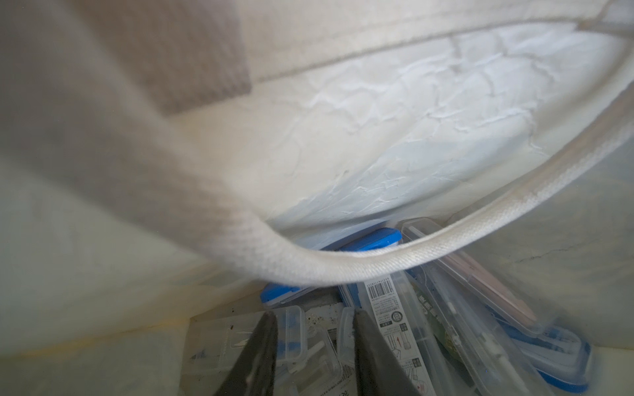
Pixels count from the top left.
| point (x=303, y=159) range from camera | 0.070 m |
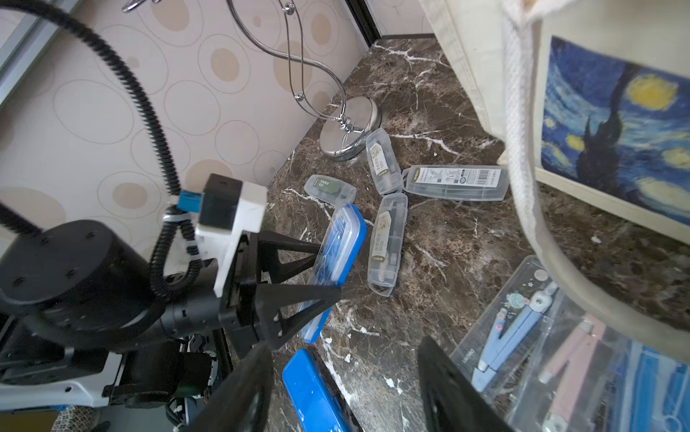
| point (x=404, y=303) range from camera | 0.307 m |
